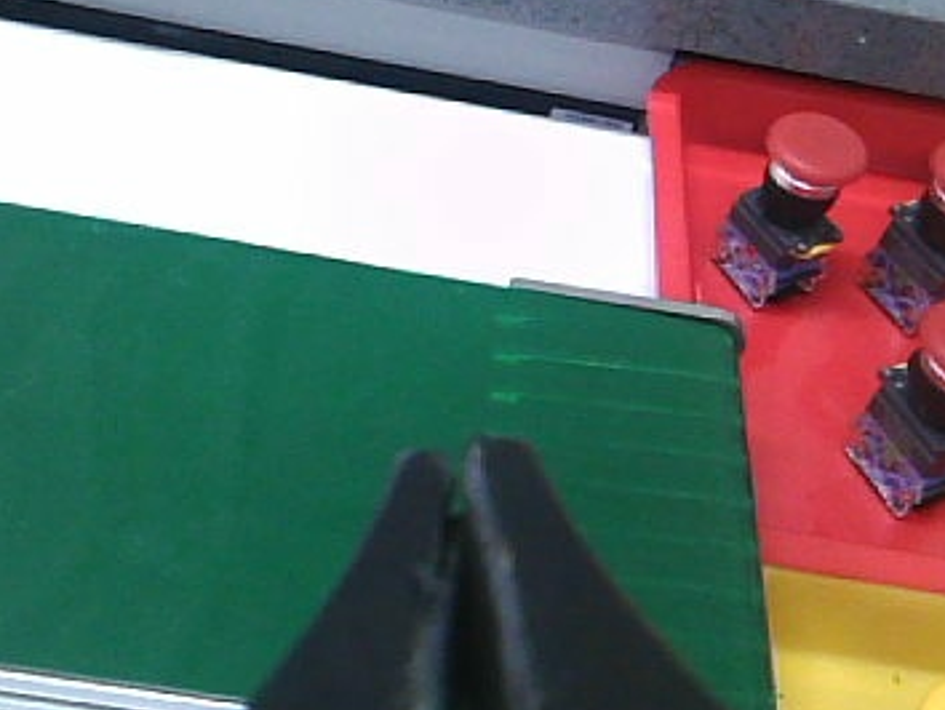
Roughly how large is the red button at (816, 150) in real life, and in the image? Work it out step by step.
Real size ≈ 3.5 cm
Edges: (793, 113), (840, 187)
Size in pixels = √((840 - 793)² + (187 - 113)²) = 88 px
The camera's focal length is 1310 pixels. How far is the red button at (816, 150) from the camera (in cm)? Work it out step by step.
Depth = focal length · real size / size in pixels = 1310 · 3.5 / 88 = 52.1 cm
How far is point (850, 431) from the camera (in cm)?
49.3
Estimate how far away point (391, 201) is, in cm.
54.8
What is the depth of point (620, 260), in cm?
54.5
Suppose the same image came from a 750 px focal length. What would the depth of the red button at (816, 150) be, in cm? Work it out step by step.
Depth = focal length · real size / size in pixels = 750 · 3.5 / 88 = 29.8 cm
